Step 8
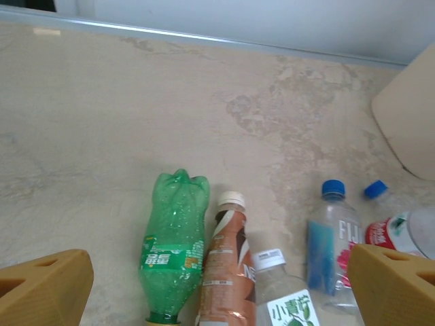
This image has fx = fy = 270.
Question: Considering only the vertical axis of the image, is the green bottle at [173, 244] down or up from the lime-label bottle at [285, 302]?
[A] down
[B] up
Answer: B

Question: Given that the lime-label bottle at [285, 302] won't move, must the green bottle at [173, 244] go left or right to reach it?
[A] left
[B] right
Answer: B

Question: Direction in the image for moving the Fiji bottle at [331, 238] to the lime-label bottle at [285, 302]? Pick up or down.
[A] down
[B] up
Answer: A

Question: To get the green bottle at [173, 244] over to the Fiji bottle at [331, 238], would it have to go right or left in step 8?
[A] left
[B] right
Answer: B

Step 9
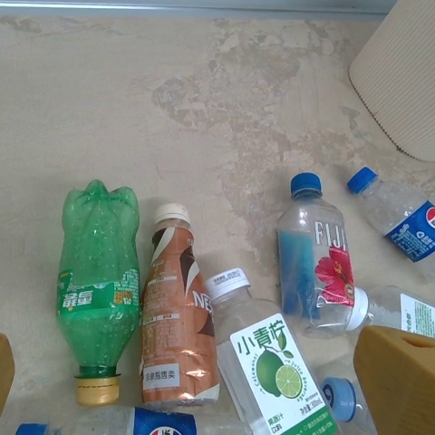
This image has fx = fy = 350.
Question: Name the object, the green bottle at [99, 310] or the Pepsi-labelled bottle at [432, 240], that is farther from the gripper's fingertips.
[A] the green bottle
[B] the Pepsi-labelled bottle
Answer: B

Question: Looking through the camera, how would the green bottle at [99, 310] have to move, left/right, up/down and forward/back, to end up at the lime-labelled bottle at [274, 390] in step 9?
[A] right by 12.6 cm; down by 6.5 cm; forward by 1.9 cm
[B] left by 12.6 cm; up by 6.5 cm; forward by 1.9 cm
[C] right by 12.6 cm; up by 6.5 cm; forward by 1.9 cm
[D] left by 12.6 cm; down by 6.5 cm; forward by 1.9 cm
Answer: A

